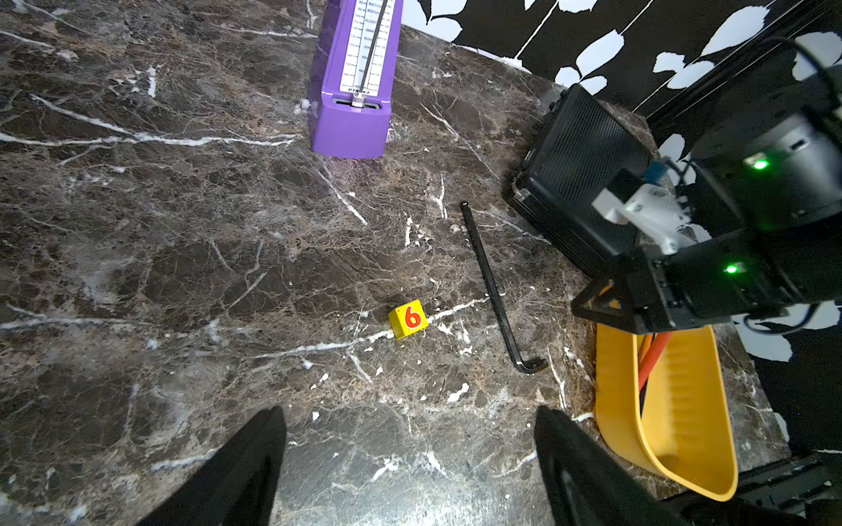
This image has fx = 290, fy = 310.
Operator: How far does the purple metronome @ (352, 79) sit from the gripper fingertips, in centimeters?
Robot: 30.9 centimetres
